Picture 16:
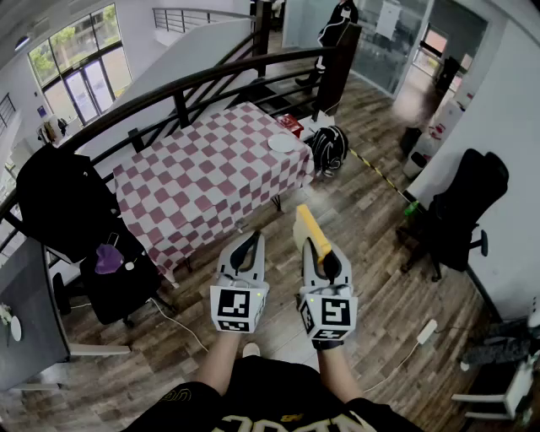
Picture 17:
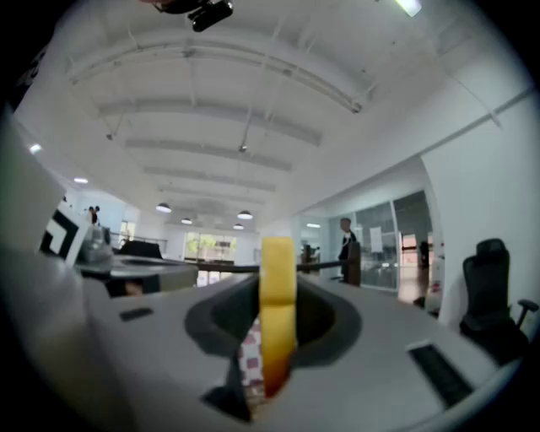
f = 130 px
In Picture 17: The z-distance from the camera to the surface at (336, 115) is 2.0 meters.
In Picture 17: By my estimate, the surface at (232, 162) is 3.8 meters from the camera.
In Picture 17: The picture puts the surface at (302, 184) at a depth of 3.4 meters.
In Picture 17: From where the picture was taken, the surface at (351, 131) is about 1.8 meters away.
